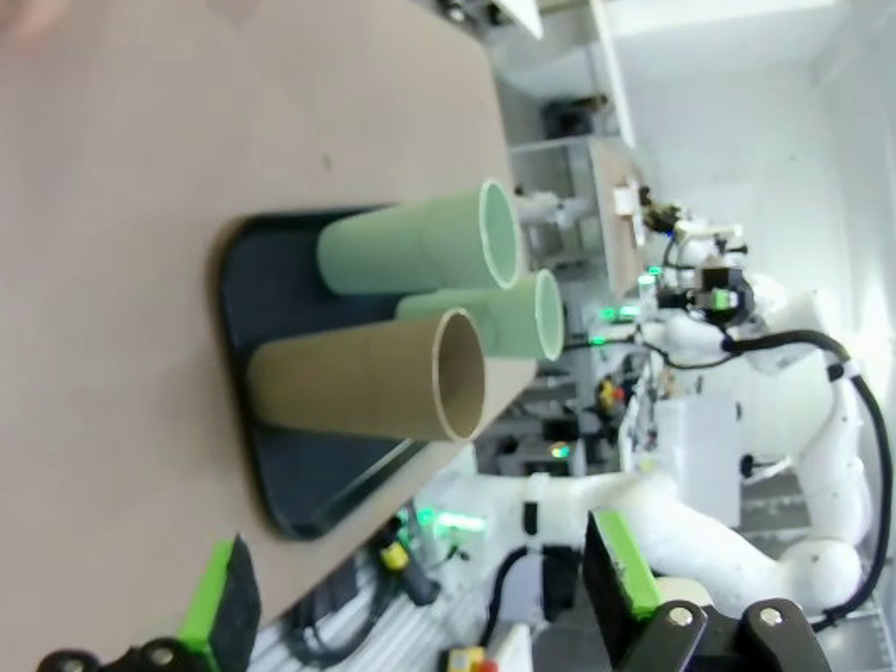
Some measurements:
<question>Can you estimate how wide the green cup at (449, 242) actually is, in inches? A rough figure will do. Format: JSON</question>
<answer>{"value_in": 3}</answer>
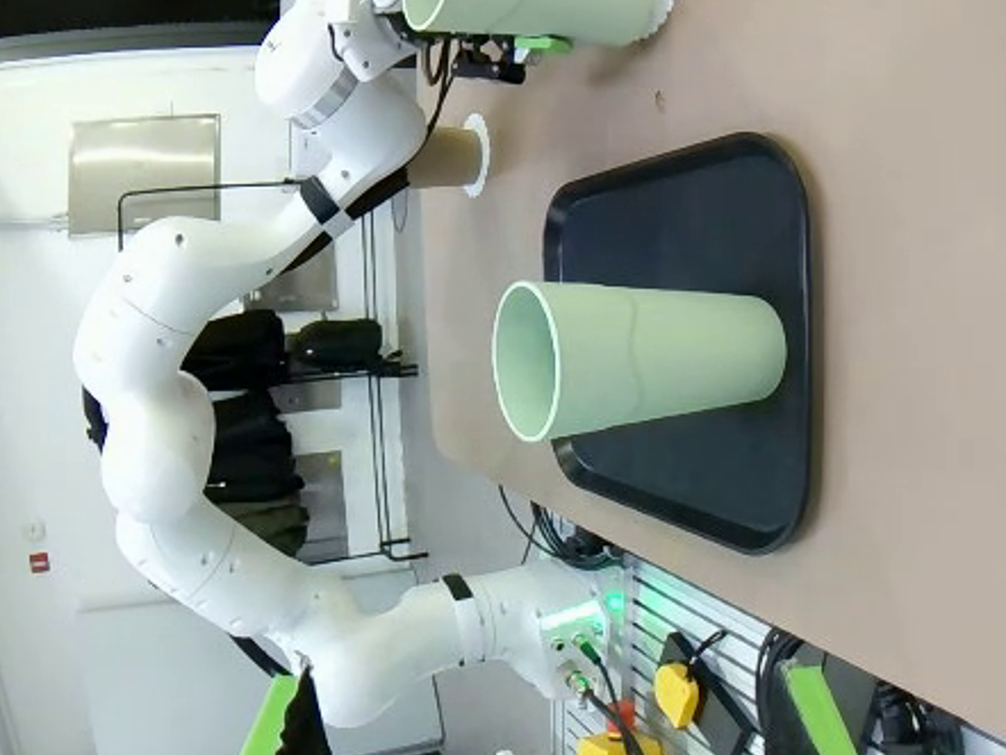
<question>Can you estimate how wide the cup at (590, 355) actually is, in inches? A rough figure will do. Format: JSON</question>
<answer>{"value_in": 3}</answer>
